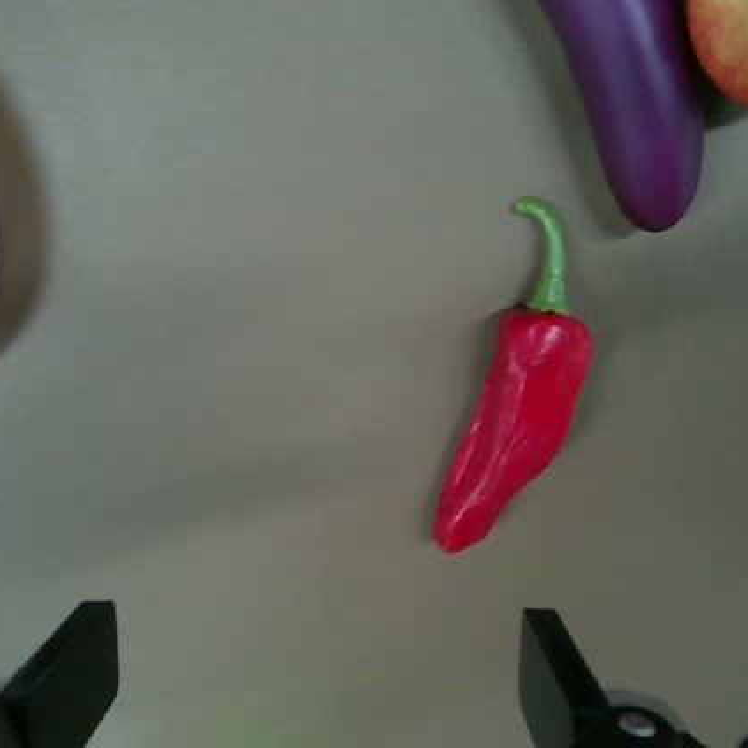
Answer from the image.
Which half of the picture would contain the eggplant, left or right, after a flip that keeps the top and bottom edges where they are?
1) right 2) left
2
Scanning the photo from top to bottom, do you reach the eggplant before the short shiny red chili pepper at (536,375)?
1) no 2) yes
2
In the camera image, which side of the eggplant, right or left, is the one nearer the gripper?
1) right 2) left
2
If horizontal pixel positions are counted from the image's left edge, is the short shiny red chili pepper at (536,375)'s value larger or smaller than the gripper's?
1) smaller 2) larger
2
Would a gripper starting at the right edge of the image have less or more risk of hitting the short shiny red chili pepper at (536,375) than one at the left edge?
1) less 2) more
2
